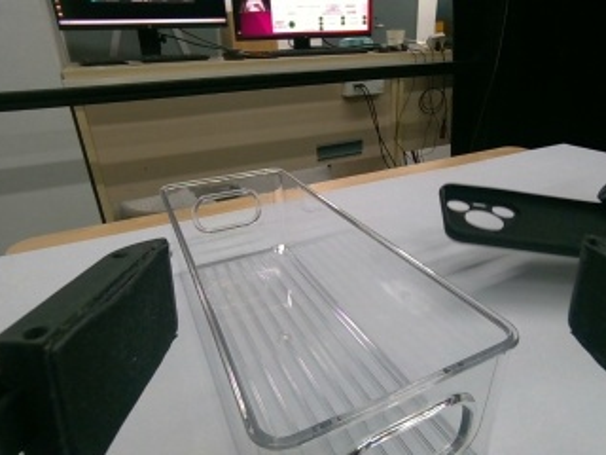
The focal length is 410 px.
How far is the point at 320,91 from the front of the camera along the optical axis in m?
1.557

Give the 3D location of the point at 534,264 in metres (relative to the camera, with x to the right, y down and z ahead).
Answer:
(0.191, 0.030, 0.325)

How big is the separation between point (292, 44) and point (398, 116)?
0.606 meters

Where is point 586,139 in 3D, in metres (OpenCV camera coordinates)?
(0.908, -0.283, 1.252)

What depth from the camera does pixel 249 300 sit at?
30.1cm

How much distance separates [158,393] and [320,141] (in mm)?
1484

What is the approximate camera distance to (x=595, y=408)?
19.5cm

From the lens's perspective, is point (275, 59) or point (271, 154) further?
point (271, 154)

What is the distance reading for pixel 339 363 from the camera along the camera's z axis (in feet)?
0.772

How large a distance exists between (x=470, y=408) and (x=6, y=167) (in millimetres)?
1435

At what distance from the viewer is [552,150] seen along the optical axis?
0.630m

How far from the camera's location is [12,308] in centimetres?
31.6

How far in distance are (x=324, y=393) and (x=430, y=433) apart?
73 mm

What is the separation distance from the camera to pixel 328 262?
11.51 inches

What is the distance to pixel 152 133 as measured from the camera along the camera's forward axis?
1.384m

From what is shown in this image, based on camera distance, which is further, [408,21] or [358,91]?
[408,21]

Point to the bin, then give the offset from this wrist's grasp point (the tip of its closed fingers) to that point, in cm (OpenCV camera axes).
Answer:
(324, 321), offset (-0.2, 5.5, 15.9)

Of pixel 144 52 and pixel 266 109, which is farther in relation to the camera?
pixel 144 52
